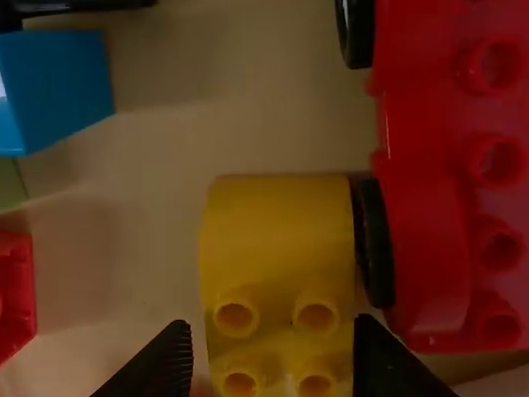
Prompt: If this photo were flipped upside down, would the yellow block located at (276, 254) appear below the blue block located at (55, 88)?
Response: no

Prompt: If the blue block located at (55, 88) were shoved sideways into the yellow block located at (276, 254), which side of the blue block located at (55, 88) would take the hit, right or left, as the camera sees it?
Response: right

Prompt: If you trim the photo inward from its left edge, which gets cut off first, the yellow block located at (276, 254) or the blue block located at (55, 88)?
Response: the blue block

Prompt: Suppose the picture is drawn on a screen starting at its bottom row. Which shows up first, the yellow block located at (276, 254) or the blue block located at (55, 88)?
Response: the yellow block

